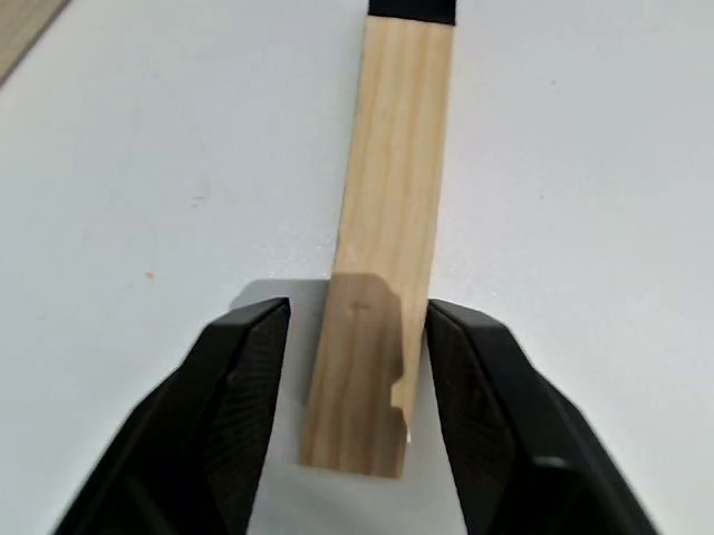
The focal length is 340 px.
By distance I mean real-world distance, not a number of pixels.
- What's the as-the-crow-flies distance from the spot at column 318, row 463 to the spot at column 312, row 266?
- Approximately 6 cm.
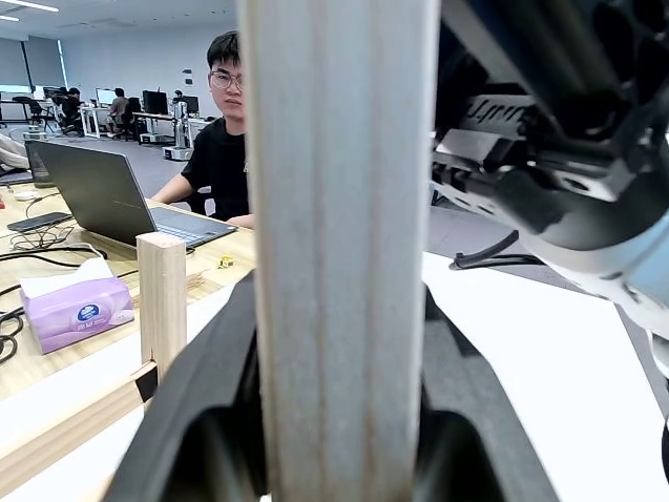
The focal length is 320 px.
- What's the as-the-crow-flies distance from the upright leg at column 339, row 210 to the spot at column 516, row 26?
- Approximately 8 cm.
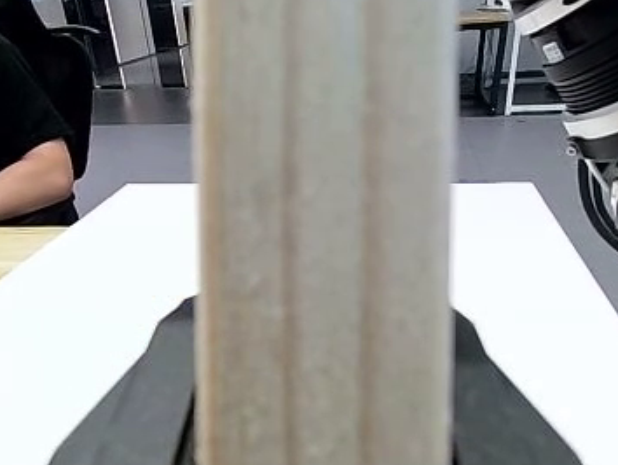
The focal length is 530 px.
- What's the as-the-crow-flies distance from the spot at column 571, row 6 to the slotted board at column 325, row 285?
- Approximately 24 cm.
